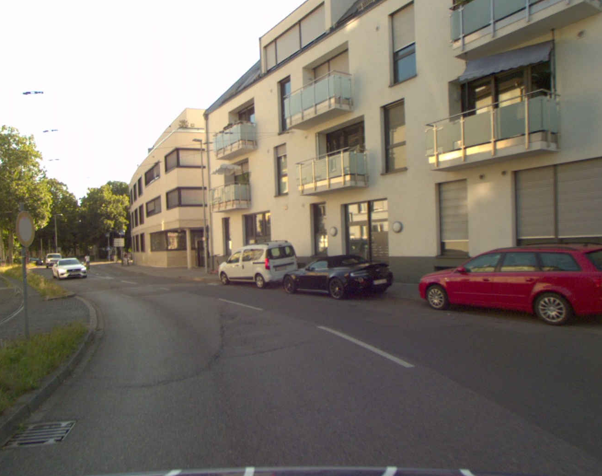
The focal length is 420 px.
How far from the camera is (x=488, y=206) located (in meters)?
12.9

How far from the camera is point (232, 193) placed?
22625 mm

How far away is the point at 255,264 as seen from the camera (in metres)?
16.6

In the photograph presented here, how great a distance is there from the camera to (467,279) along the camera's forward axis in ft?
32.2

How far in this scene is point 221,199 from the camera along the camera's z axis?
23660mm

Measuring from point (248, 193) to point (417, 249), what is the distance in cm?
1110

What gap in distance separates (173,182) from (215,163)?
306 inches

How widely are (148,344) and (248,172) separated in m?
16.6

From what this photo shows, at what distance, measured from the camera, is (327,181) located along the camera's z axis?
16837mm

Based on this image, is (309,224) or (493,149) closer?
(493,149)

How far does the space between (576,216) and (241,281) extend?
1172 cm

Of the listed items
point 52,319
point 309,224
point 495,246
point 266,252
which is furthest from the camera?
point 309,224

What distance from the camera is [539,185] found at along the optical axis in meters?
12.0

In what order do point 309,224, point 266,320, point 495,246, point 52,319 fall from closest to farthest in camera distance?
point 266,320, point 52,319, point 495,246, point 309,224

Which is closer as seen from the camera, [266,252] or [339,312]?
[339,312]

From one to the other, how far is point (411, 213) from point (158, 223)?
2759 centimetres

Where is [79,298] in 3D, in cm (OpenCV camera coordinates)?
(-909, 244, 1592)

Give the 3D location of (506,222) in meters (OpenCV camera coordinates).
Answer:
(5.55, -0.39, 12.50)

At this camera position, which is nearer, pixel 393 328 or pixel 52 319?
pixel 393 328

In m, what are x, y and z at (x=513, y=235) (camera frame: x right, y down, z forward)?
(5.71, -0.02, 12.41)

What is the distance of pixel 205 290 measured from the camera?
55.8ft

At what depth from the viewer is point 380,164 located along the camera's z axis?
15.9 meters

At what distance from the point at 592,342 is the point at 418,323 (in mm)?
3135
